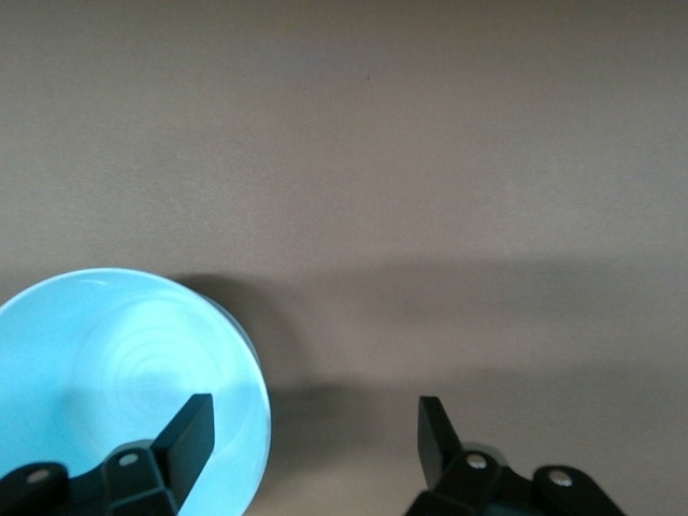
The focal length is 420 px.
Question: distance from camera to the blue bowl seen at (118, 376)?
Answer: about 19 cm

Question: Find the left/right offset of the blue bowl seen at (118, 376) relative to the tips of the gripper.
Answer: left 9 cm

